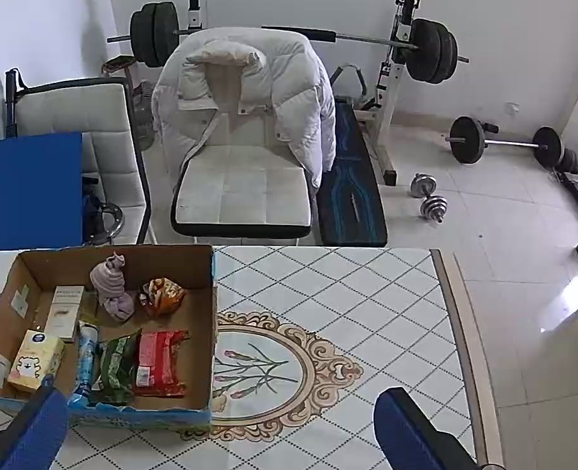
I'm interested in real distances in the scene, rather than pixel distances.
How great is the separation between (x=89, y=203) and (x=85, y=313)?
61.2cm

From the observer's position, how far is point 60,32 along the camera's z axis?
122.1 cm

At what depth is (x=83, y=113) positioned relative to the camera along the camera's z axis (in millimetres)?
956

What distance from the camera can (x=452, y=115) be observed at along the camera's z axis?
2353mm

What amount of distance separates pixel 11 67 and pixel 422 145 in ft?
6.998

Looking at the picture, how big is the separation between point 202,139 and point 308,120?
1.201ft

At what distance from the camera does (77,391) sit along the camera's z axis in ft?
1.528

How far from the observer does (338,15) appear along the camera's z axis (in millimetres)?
1868

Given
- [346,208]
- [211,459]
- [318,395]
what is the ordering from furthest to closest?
[346,208] > [318,395] > [211,459]

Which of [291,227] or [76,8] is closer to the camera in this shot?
[291,227]

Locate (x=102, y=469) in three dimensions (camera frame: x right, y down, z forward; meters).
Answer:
(-0.248, 0.324, 0.428)

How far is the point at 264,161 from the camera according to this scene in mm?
1347

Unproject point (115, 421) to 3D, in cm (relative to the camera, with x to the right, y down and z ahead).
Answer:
(-22.1, 24.3, 43.5)

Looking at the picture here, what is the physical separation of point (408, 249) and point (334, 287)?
0.610 ft

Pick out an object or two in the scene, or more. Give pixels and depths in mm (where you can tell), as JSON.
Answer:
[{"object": "white puffer jacket", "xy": [245, 97], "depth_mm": 1236}, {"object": "white carton", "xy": [65, 307], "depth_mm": 565}, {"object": "open cardboard box", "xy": [203, 294]}, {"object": "red packet", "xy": [160, 363], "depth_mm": 508}, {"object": "green packet", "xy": [115, 368], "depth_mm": 475}, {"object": "yellow tissue pack", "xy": [36, 363], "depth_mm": 463}]

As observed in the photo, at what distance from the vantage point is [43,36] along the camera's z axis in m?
1.099

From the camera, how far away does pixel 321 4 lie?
181.6 centimetres

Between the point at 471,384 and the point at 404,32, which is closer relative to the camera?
the point at 471,384
